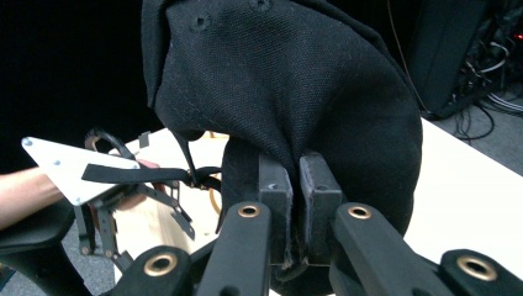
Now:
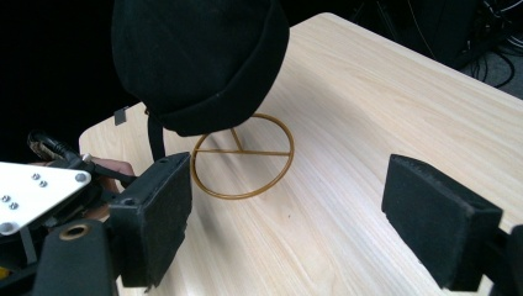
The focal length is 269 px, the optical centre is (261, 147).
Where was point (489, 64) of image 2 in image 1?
[471, 116]
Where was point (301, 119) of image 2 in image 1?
hidden
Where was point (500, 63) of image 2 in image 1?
[482, 116]
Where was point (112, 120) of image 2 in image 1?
[137, 142]
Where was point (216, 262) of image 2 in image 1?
hidden
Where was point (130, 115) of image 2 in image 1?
[152, 140]
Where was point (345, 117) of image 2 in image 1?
hidden
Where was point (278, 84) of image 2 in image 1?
hidden
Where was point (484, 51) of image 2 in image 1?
[467, 104]
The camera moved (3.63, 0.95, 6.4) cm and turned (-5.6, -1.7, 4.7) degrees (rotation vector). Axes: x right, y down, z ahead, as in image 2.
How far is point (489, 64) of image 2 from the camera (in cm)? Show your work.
Same point in image 1: (471, 116)
Lens distortion: small
With the camera's turn undone = (471, 116) rotated by (5.6, 1.7, -4.7) degrees = (484, 70)
Shift in y = 70 - 64 = 6 px, too small to triangulate
Depth by eye ≈ 130.1 cm
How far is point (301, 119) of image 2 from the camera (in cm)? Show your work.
Same point in image 1: hidden, so can't triangulate
Depth by eye ≈ 42.6 cm
